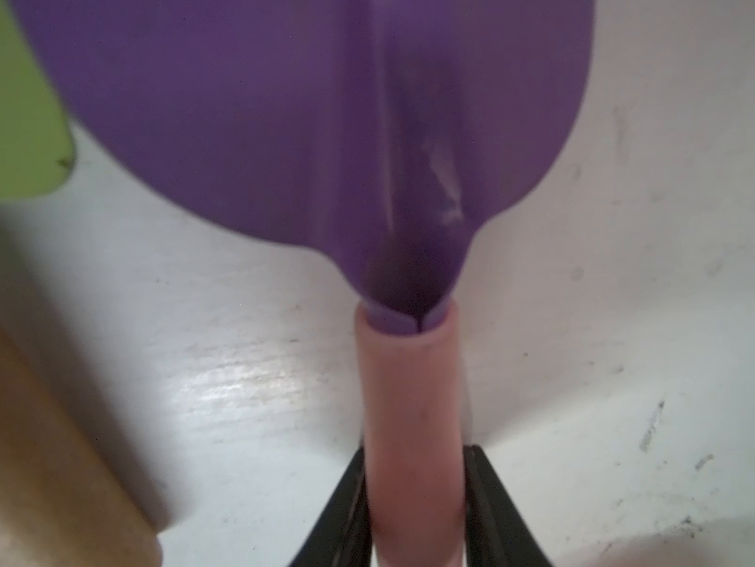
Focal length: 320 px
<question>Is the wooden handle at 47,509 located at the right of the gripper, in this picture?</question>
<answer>no</answer>
